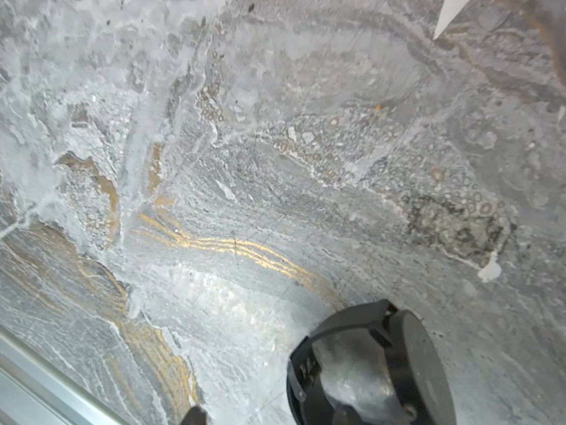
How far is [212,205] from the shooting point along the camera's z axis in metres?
0.162

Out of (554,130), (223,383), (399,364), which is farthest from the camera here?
(223,383)

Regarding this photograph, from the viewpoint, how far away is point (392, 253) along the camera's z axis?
5.62 inches

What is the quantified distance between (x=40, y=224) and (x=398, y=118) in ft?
0.633

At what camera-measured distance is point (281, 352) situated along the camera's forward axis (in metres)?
0.153

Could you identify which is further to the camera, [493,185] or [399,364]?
[493,185]

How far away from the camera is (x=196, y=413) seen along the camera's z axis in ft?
0.284

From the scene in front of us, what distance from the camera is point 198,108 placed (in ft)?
0.543

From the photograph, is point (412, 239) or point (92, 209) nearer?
point (412, 239)

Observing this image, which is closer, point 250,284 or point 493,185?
point 493,185

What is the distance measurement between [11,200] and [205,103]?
0.425 feet

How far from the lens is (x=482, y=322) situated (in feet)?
0.440

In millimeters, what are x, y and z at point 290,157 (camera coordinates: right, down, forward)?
(3, -23, 154)

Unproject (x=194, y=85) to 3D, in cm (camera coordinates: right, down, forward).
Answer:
(-4.3, -5.6, 16.6)

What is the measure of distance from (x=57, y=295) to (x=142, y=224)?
6.7 cm

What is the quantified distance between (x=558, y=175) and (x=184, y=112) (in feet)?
0.517

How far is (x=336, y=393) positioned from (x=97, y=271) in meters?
0.135

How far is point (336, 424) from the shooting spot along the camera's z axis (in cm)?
9.1

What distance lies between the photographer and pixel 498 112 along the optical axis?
134 mm

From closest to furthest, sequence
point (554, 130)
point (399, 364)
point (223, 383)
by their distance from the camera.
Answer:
point (399, 364) < point (554, 130) < point (223, 383)

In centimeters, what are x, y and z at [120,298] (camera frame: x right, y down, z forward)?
(-8.5, 4.2, 17.4)

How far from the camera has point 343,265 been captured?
14.7 centimetres

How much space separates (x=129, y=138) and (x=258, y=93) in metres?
0.071
